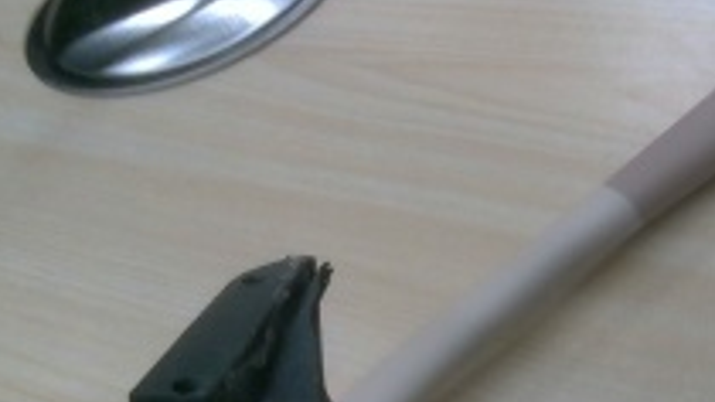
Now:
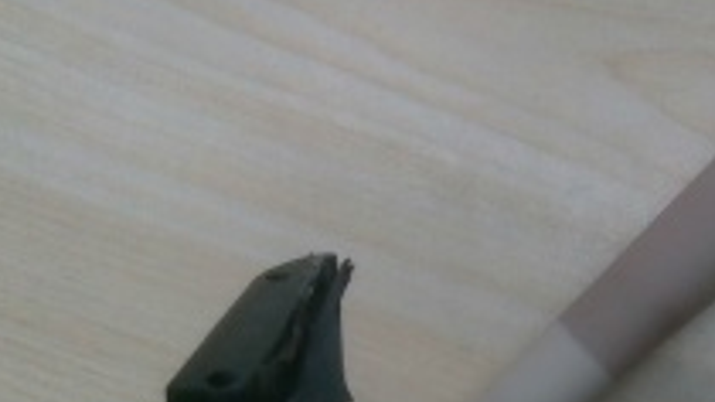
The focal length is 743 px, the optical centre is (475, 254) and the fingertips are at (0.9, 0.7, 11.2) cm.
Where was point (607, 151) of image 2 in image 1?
[631, 131]
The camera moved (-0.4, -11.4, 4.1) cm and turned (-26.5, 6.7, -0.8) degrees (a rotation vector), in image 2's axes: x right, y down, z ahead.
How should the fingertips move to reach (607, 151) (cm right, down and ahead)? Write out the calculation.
In image 1: (631, 131)
Lens distortion: small
Without the rotation = (631, 131) rotated by (26.5, -6.7, 0.8) degrees = (569, -275)
Parallax in y = -275 - 151 = -426 px
Pixels from centre = -275 - 254 = -529 px
Depth = (focal length · move down - pixels from centre · move ahead) / parallax = (743 · (-11.4) - (-529) · 4.1) / (-426) = (-8470.2 - (-2168.9)) / (-426) = -6301.3 / (-426) = 14.8 cm
Right of the camera = (x - centre x) · depth / focal length = (607 - 475) · 14.8 / 743 = 2.6 cm
Down from the camera = (y - centre y) · depth / focal length = (151 - 254) · 14.8 / 743 = -2.1 cm
Offset = (right, down, depth) - fingertips = (2.6, -2.1, 14.8) - (0.9, 0.7, 11.2) = (1.7, -2.8, 3.6) cm
Between the fingers? no
